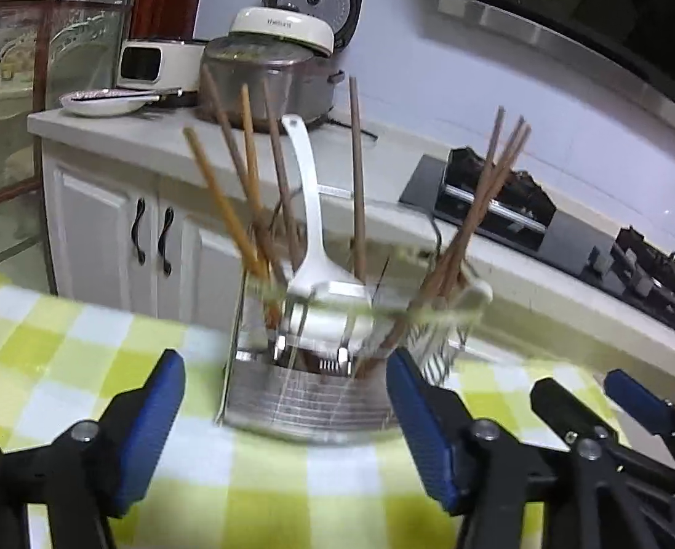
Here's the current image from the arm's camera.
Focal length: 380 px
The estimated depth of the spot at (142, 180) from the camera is 21.9 in.
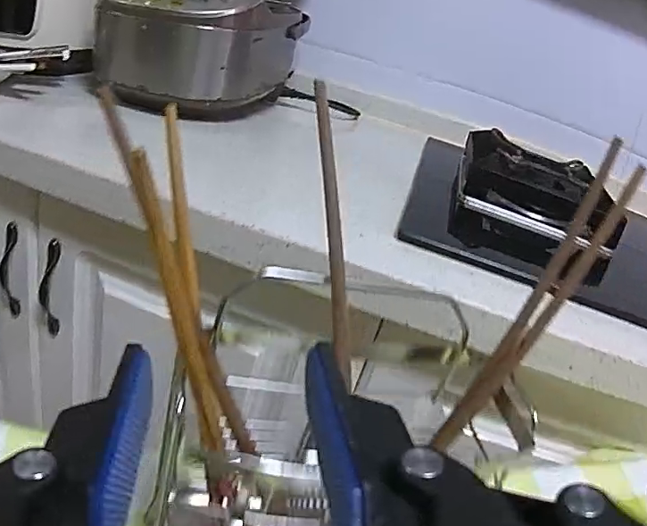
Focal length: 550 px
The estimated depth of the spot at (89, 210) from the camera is 20.3 in.
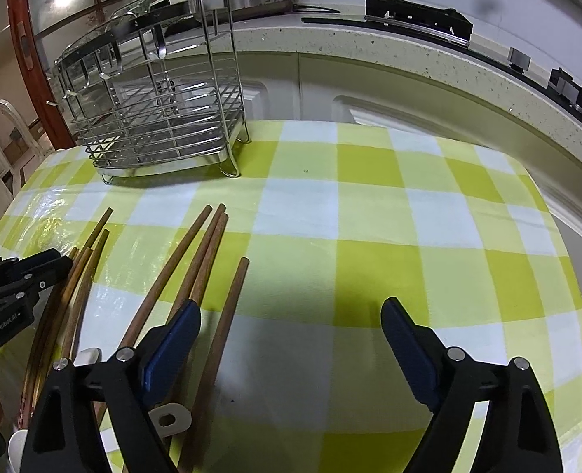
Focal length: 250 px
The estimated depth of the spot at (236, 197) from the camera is 7.5 in.
